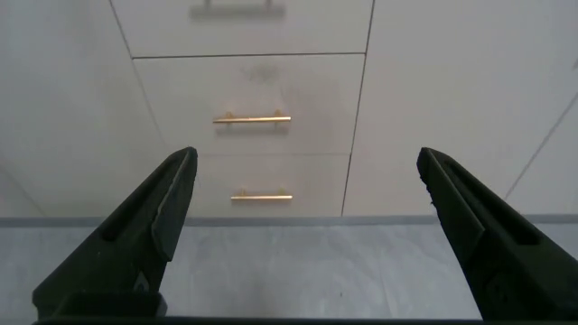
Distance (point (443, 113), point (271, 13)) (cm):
38.0
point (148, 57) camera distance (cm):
49.3
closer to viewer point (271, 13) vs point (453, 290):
point (271, 13)
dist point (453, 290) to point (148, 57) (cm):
85.3
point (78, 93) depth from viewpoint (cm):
54.4
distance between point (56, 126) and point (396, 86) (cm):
67.8
